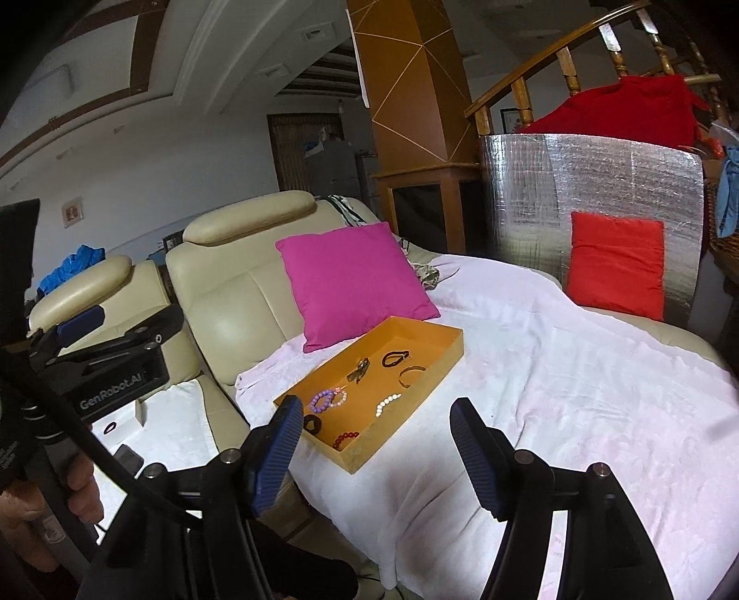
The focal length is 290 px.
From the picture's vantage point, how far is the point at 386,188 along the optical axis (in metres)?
1.225

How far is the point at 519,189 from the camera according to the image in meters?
0.995

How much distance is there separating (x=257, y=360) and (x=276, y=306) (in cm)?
16.9

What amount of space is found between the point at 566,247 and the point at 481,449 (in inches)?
47.77

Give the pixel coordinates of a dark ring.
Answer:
[113,426]

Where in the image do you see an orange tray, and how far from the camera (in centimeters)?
(439,367), 52.9 centimeters

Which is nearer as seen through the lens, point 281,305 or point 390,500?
point 390,500

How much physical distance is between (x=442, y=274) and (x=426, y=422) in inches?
23.08

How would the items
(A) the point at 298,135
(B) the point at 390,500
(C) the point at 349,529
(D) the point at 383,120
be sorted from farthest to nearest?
(A) the point at 298,135
(D) the point at 383,120
(C) the point at 349,529
(B) the point at 390,500

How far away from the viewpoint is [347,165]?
4.098 metres

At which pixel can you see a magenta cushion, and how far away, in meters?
(354, 282), 0.777 meters

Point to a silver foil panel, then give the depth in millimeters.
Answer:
(587,185), 766 millimeters

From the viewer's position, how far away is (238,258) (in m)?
0.849

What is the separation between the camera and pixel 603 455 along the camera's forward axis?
295 millimetres

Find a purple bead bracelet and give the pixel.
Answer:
[324, 400]

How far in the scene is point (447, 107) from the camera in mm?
901

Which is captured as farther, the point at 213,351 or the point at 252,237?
the point at 252,237

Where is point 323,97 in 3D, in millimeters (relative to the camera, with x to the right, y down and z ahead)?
(-916, -4120, 3815)

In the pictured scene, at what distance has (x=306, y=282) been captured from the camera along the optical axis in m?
0.767

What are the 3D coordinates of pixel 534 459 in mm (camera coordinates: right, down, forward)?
(54, 45, 79)

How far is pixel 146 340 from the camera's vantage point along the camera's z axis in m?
0.113

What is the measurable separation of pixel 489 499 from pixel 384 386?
48.9 centimetres
